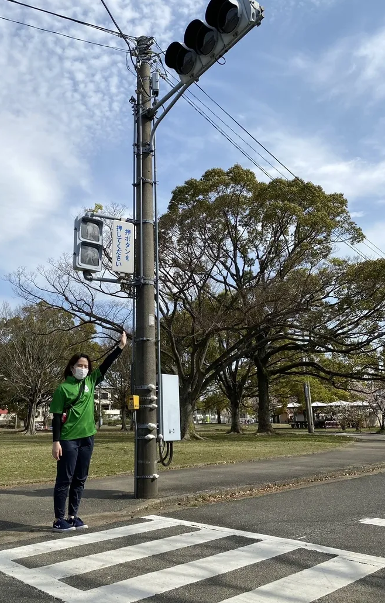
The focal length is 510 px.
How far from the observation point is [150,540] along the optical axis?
17.0 feet

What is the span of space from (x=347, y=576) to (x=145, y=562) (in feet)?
5.43

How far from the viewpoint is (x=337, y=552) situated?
184 inches

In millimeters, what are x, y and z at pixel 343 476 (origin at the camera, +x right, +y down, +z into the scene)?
(3125, 3607, 10596)

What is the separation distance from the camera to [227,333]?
26.6 meters

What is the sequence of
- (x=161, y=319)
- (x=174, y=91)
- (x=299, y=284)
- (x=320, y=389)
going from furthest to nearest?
1. (x=320, y=389)
2. (x=161, y=319)
3. (x=299, y=284)
4. (x=174, y=91)

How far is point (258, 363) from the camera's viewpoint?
3177 centimetres

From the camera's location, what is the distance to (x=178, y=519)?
6.24 meters

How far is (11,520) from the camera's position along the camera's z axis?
19.8ft

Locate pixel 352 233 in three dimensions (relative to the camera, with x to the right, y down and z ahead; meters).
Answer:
(7.85, -3.32, 25.05)

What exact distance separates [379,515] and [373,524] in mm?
679

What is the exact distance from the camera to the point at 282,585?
3815 mm

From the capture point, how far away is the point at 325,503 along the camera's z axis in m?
7.23

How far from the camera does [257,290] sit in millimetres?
21731

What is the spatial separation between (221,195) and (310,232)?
181 inches

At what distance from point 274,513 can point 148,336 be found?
2.95 m

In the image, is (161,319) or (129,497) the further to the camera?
(161,319)

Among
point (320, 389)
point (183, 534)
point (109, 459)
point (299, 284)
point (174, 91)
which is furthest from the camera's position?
point (320, 389)

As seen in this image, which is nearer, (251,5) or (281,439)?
(251,5)

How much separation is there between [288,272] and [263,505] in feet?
62.1

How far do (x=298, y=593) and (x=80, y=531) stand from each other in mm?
2829

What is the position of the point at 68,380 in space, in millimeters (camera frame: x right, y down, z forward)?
(-1445, 918, 5978)

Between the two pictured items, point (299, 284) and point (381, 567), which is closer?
point (381, 567)
